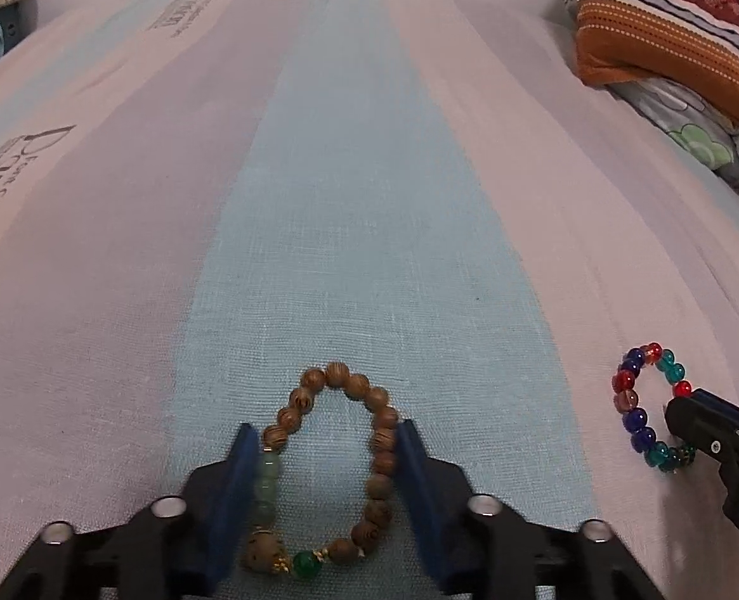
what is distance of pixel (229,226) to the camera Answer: 16.9 cm or so.
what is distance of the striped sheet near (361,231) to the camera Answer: 17.8 cm or so.
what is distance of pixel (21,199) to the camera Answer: 17.6 cm or so.
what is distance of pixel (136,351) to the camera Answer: 12.0 cm or so.
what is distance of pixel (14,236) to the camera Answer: 15.3 cm or so.
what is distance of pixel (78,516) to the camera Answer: 8.0 cm or so.
